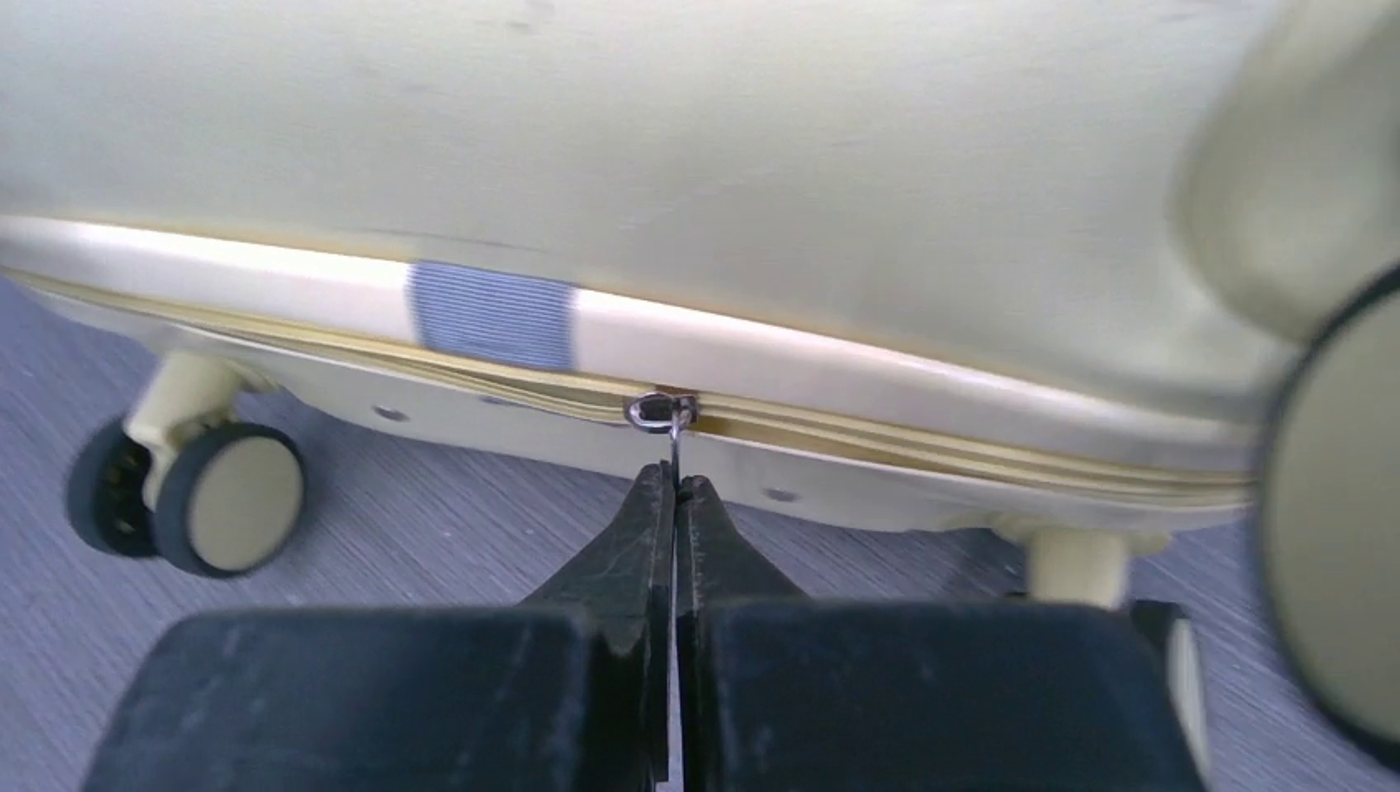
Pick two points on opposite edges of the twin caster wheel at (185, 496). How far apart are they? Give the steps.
True size ≈ 4.0 cm
Edges: (183, 569), (187, 444)
Apparent size = √((187 - 183)² + (569 - 444)²) = 125 px
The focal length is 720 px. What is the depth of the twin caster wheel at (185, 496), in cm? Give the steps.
Depth = focal length × true size / apparent size = 720 × 4.0 / 125 = 23.0 cm
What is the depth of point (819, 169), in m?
0.091
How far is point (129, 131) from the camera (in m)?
0.118
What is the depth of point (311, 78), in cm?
10.1
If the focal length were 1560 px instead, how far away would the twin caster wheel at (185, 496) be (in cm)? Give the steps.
Depth = focal length × true size / apparent size = 1560 × 4.0 / 125 = 49.9 cm
